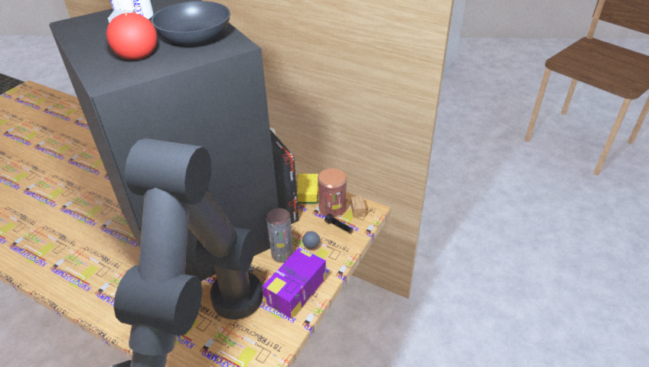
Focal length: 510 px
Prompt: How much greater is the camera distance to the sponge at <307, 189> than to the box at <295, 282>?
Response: 0.26 meters.

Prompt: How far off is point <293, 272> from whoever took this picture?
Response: 1.11 meters.

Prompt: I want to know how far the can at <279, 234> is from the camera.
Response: 1.14 meters.

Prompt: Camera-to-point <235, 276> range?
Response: 1.04 meters.

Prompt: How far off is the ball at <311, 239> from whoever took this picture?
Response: 1.21 meters.

